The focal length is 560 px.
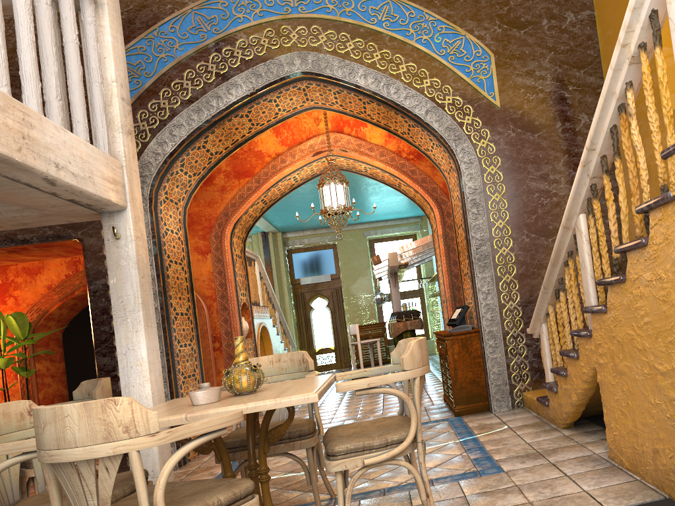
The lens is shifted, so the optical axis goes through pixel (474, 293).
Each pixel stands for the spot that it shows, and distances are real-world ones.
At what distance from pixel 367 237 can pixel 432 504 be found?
15071 mm

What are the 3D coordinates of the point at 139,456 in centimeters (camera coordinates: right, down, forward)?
(-126, 62, 214)

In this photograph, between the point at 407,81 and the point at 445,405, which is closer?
the point at 407,81

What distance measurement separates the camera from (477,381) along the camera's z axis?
275 inches

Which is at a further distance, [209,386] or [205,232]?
[205,232]

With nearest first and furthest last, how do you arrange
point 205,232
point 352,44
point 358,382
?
point 358,382 < point 352,44 < point 205,232

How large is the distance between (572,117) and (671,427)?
502 centimetres

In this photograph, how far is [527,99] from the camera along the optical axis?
23.5ft

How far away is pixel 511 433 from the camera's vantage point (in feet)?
18.4

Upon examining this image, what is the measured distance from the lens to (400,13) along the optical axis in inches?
274

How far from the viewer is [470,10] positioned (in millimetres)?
7108

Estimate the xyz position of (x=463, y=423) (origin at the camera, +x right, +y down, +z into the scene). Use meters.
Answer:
(-0.09, 1.50, 6.48)

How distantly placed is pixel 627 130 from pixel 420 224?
48.0 ft

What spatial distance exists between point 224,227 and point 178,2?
12.5 feet

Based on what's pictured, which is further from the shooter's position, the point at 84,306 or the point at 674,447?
the point at 84,306

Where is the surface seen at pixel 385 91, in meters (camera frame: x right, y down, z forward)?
(-1.10, -2.44, 6.78)

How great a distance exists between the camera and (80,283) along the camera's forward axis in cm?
916

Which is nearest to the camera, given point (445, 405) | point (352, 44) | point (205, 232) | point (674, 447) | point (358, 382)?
point (358, 382)

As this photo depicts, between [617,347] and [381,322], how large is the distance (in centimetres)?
1362

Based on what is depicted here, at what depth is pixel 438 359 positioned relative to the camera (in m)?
15.9

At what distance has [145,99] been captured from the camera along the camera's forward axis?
6.47 metres

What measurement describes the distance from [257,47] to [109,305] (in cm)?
342

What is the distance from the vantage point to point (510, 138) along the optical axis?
711 cm
